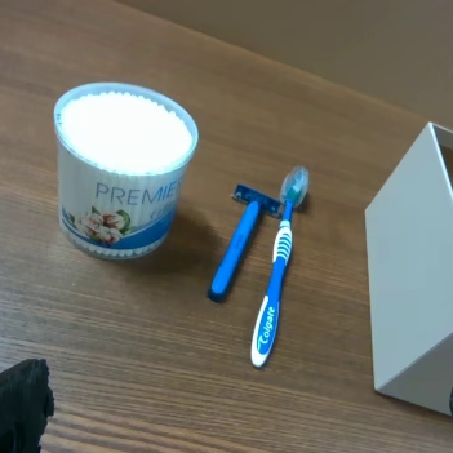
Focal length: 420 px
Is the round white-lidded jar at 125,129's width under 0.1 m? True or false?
True

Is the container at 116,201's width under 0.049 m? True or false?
False

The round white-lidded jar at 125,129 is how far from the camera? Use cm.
24.0 cm

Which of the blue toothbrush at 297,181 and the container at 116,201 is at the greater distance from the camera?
The blue toothbrush

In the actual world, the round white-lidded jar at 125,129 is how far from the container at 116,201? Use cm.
4.2 cm

